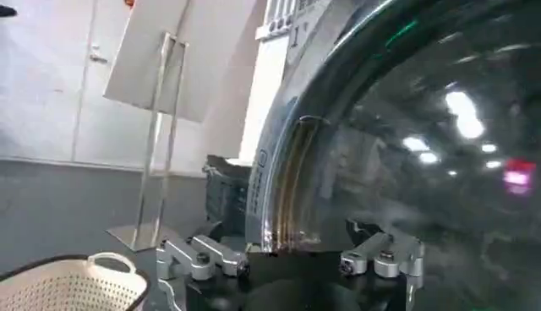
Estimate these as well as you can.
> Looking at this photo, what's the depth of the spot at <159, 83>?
approximately 120.4 cm
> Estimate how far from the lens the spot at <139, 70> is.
approximately 116.6 cm
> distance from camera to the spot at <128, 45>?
approximately 110.7 cm
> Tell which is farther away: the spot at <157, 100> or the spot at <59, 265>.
the spot at <157, 100>
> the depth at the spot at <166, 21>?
approximately 114.6 cm
